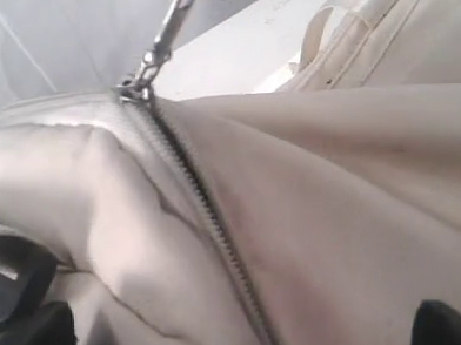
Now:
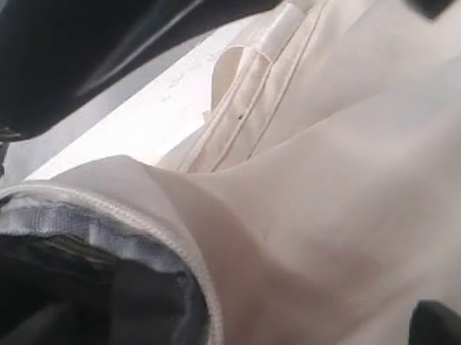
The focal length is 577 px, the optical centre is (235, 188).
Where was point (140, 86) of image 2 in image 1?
[243, 5]
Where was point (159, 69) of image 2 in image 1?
out of view
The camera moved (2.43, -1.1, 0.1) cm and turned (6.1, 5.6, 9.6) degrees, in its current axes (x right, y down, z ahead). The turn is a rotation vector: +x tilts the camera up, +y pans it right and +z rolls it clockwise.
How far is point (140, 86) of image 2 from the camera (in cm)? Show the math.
Match in image 1: (243, 5)
Lens distortion: small
Corrected for the turn = (243, 5) rotated by (-6.1, -5.6, -9.6) degrees = (162, 75)
Parallax in x = 162 - 140 = 22 px
Pixels from centre = 162 - 235 = -73 px
Depth = (focal length × move right - pixels from centre × move ahead) / parallax = (577 × 2.43 - (-73) × 0.1) / 22 = (1402.11 - (-7.3)) / 22 = 1409.41 / 22 = 64.1 cm
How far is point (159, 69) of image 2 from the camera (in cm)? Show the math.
Match in image 1: out of view, so can't triangulate
Estimated depth ≈ 65.6 cm
